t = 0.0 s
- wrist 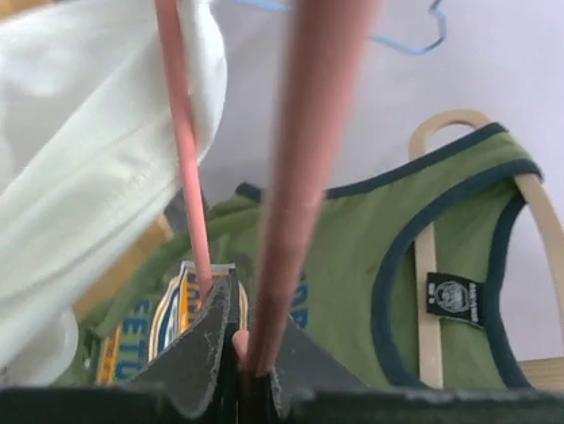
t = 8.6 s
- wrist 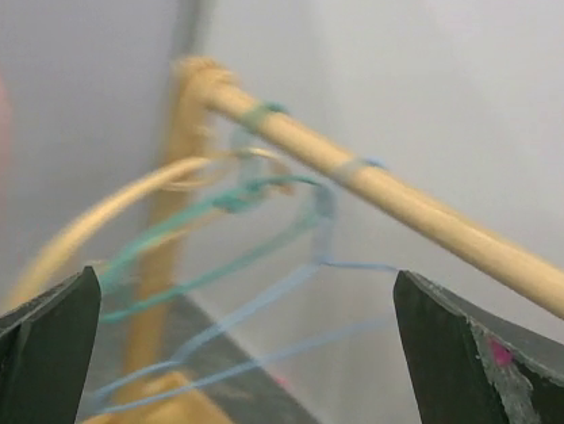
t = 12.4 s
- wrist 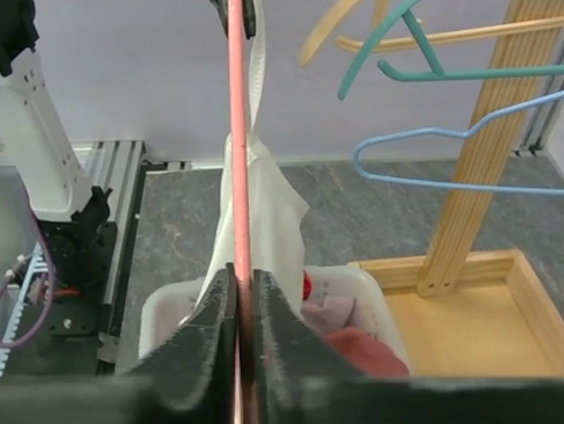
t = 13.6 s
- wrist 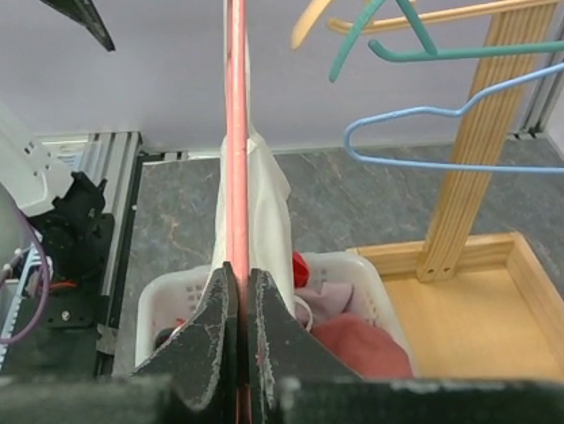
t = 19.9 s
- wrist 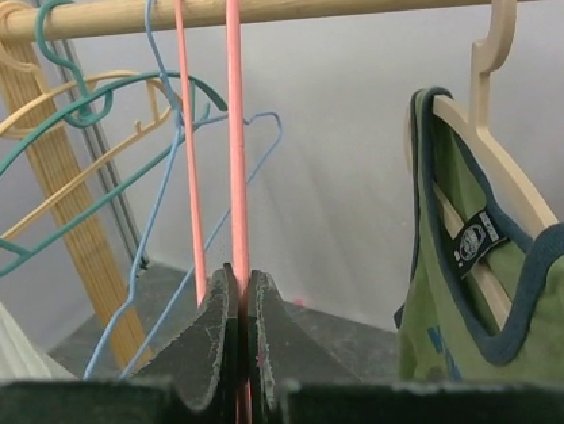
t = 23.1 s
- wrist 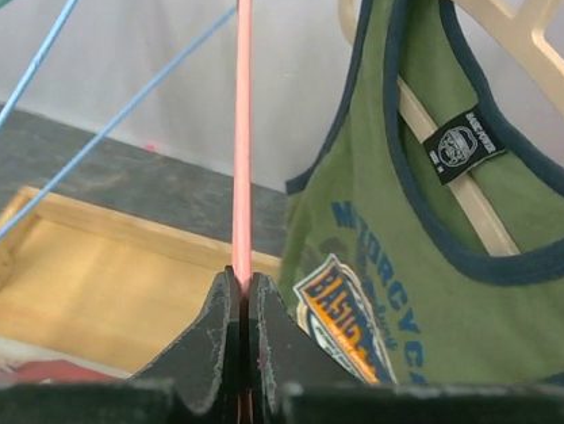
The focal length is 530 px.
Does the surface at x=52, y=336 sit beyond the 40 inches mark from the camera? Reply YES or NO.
NO.

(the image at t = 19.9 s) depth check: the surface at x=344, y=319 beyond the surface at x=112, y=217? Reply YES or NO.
NO.

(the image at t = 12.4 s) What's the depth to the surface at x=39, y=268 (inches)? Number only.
29.2

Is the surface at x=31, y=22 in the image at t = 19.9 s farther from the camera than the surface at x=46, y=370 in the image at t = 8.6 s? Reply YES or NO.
YES.

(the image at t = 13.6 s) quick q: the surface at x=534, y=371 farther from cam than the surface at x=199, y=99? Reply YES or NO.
NO.

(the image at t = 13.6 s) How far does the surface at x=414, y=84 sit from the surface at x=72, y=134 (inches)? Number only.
24.3

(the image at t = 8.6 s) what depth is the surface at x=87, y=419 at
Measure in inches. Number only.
29.0

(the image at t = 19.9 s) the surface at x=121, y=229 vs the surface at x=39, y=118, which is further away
surface at x=121, y=229

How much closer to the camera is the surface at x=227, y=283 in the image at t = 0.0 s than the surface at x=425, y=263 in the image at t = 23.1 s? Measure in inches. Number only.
9.9

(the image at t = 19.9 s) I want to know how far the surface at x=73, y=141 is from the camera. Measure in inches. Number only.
39.2

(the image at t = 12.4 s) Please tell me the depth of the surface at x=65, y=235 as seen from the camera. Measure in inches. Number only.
24.5

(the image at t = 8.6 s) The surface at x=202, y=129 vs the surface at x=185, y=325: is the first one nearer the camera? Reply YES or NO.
YES.

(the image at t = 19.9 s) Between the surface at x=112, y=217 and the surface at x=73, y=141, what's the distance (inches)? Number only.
7.2

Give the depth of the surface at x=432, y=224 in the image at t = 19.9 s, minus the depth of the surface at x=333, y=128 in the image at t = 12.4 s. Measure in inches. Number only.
-20.6

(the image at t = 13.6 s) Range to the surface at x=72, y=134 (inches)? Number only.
37.0

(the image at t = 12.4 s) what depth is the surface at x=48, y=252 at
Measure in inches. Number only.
25.3

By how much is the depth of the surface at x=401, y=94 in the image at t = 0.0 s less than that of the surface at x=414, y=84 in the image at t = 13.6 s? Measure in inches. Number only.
10.8

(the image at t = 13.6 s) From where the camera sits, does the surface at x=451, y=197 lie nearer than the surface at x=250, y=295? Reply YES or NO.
NO.

